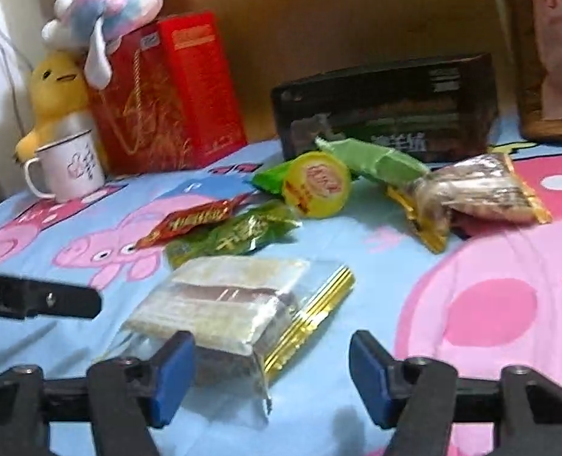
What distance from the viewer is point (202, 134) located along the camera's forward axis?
562mm

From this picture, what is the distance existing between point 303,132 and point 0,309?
32.6 cm

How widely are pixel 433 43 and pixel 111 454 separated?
54.0 cm

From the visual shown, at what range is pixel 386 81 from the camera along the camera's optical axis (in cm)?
36.3

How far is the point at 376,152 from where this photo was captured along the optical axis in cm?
29.4

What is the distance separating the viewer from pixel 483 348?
0.165 m

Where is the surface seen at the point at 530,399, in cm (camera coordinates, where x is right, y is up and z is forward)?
(5.1, -3.5, 7.8)

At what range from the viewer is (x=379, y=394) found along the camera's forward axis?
0.097 meters

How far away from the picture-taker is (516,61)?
0.453 meters

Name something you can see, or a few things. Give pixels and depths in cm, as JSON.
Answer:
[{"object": "black box", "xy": [385, 104], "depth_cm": 37.3}, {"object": "cake pack", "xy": [233, 306], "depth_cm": 19.5}]

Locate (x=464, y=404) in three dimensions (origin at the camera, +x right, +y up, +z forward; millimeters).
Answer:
(40, -38, 86)

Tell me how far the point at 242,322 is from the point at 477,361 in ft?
0.315

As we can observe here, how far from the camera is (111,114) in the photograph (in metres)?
0.612

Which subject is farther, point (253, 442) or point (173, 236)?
point (173, 236)

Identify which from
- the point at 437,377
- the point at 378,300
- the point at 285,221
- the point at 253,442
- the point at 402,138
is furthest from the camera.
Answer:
the point at 402,138

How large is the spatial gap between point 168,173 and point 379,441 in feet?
1.605

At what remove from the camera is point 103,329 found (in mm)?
255

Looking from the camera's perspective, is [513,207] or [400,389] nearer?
[400,389]
